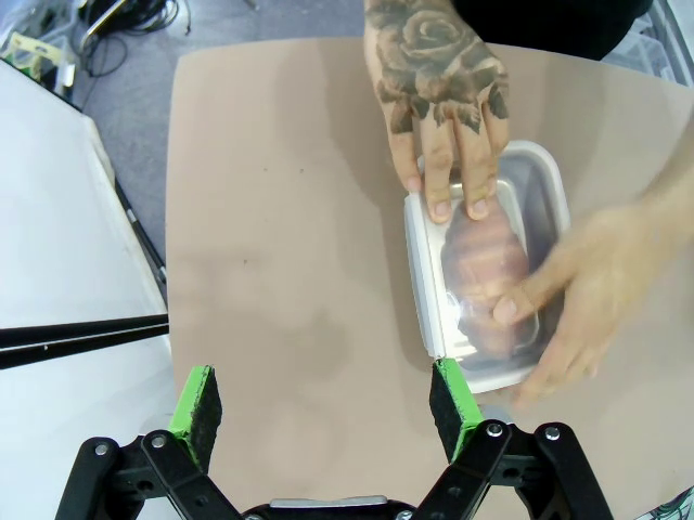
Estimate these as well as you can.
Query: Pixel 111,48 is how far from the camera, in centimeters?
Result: Approximately 125.7 centimeters.
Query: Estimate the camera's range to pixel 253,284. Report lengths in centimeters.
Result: Its depth is about 34.4 centimeters.
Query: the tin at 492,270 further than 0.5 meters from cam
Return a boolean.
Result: false
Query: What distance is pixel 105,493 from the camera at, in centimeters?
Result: It's about 7.4 centimeters away.
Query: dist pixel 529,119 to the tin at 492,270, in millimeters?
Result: Looks like 178 millimeters.
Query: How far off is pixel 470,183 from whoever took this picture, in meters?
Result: 0.274 meters from the camera.
